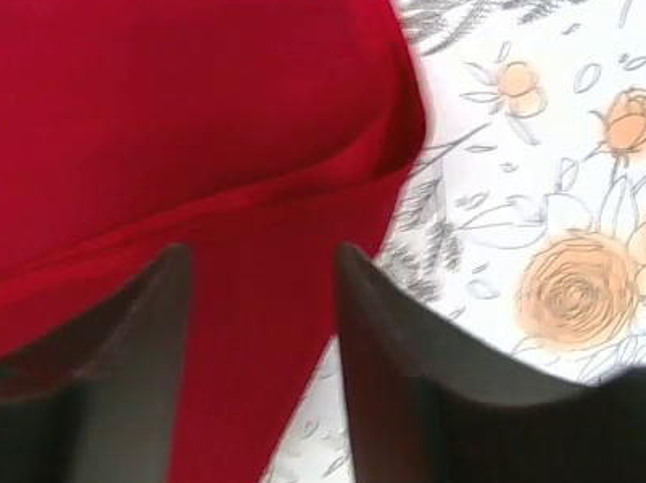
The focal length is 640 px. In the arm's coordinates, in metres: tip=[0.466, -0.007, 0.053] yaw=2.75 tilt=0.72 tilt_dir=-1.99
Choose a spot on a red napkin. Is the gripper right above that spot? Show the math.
Red napkin: at (74, 26)
Going straight down, the gripper lands at: (259, 221)
Error right in the image ≈ -0.052 m
Error up in the image ≈ 0.057 m
Image right, in the arm's axes = (cos(yaw), sin(yaw)) = (cos(2.75), sin(2.75)) = (-0.924, 0.382)
Image up, in the arm's axes = (-sin(yaw), cos(yaw)) = (-0.382, -0.924)
Move = error right * image right + error up * image up = -0.052 * (-0.924, 0.382) + 0.057 * (-0.382, -0.924) = (0.026, -0.073) m
New position = tip + move = (0.466, -0.007) + (0.026, -0.073) = (0.492, -0.080) m
Length of the move = sqrt(0.026^2 + (-0.073)^2) = 0.077 m
Lined up (within 0.02 m)? 0.077 >= 0.02, so no
